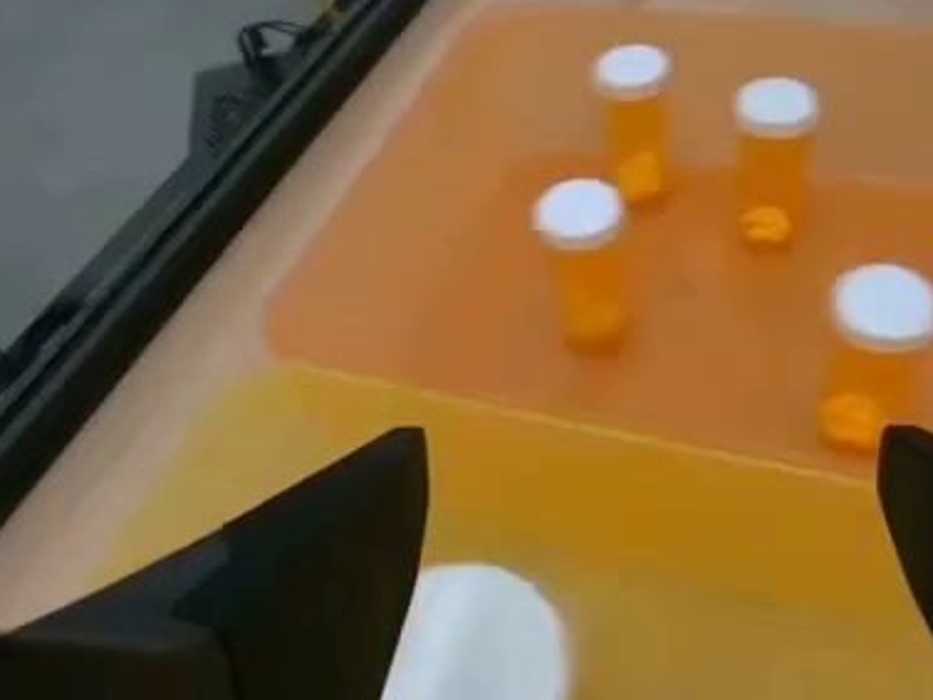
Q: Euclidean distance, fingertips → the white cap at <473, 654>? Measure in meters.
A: About 0.07 m.
